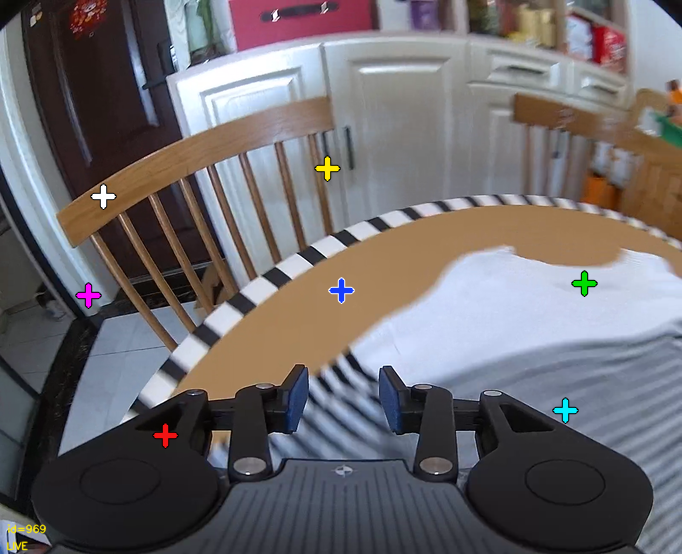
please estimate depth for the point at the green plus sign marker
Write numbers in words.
two hundred forty-four millimetres

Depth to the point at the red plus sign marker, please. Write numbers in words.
sixty-two millimetres

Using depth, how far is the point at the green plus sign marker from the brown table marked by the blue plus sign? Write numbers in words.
two hundred thirty-six millimetres

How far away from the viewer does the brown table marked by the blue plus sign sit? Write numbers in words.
two hundred seventy-nine millimetres

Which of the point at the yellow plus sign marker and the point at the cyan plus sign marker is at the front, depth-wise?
the point at the cyan plus sign marker

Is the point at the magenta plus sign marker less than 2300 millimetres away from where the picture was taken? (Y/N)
Y

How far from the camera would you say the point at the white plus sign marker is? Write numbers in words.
three hundred thirty-two millimetres

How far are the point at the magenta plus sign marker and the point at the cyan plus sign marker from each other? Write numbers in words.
two thousand one hundred thirty-three millimetres

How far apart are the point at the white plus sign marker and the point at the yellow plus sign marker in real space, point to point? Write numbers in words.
six hundred seventy-two millimetres

